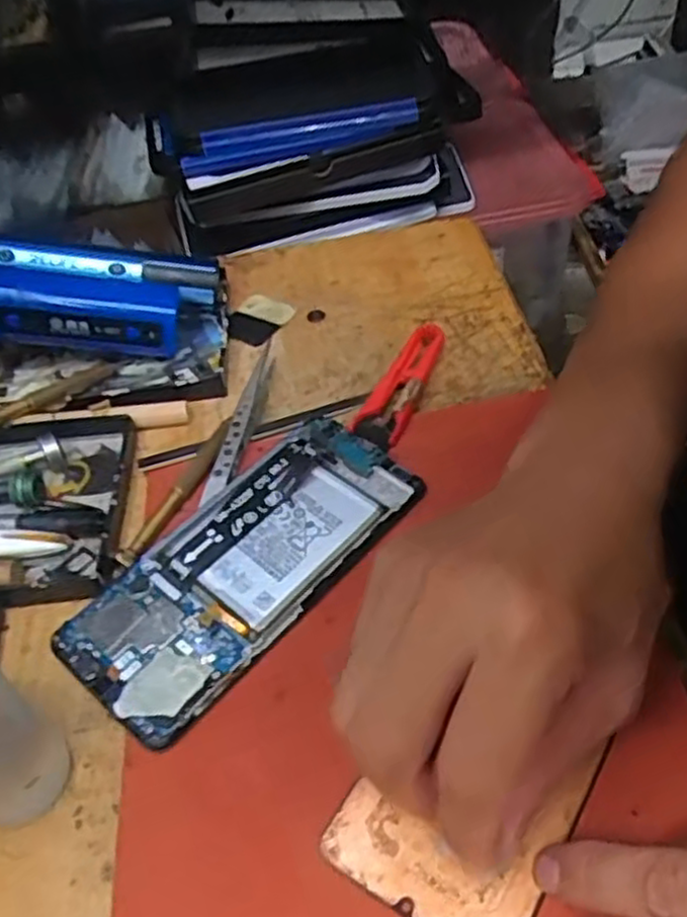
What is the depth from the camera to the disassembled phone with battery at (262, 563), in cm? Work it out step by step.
Opposite edges: (100, 704), (368, 441)
Physical size across the line of sight ≈ 15.8 cm
Apparent size = √((368 - 100)² + (704 - 441)²) = 375 px
Focal length ≈ 750 px
Depth = focal length · physical size / apparent size = 750 · 15.8 / 375 = 31.6 cm
